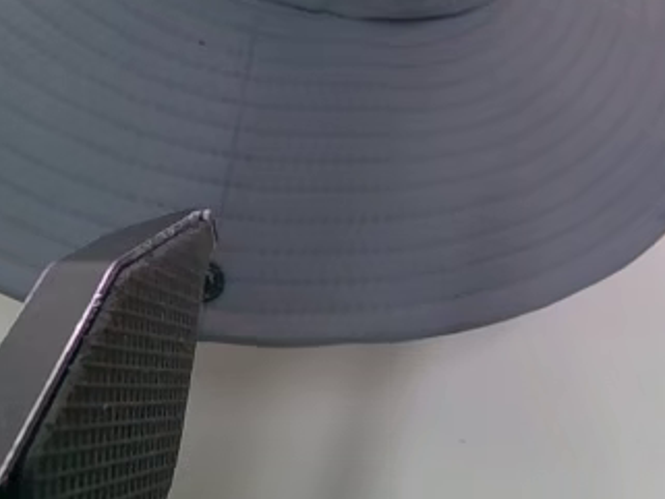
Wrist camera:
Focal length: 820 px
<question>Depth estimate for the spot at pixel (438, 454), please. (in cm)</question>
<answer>20.7</answer>
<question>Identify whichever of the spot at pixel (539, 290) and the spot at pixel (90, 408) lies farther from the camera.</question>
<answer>spot at pixel (539, 290)</answer>
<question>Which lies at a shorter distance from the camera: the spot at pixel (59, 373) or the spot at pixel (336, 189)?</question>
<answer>spot at pixel (59, 373)</answer>
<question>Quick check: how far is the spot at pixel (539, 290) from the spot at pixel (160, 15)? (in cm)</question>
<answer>9.1</answer>
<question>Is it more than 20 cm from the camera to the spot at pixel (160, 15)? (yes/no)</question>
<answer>No.</answer>
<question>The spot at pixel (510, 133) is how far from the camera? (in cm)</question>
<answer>16.5</answer>
